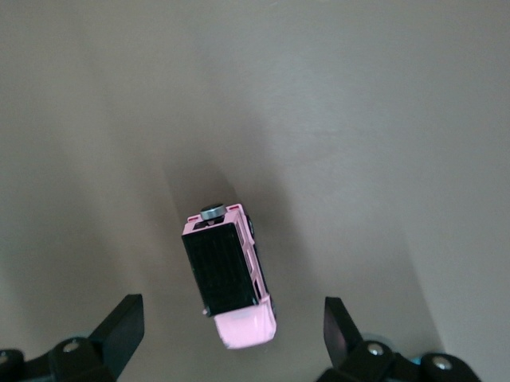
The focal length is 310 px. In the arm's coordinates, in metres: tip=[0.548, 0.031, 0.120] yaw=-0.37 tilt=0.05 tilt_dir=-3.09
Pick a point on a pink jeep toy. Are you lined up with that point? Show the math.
Pink jeep toy: pixel (218, 234)
Where the gripper would land: (244, 265)
Error right in the image: about -0.017 m
Error up in the image: about 0.022 m
Image right, in the arm's axes = (cos(yaw), sin(yaw)) = (cos(-0.37), sin(-0.37)) = (0.932, -0.362)
Image up, in the arm's axes = (-sin(yaw), cos(yaw)) = (0.362, 0.932)
Move = error right * image right + error up * image up = -0.017 * (0.932, -0.362) + 0.022 * (0.362, 0.932) = (-0.008, 0.027) m
Target = tip + move = (0.548, 0.031) + (-0.008, 0.027) = (0.540, 0.058) m
Distance to move = sqrt((-0.008)^2 + 0.027^2) = 0.028 m
Lined up (within 0.02 m)? 0.028 >= 0.02, so no
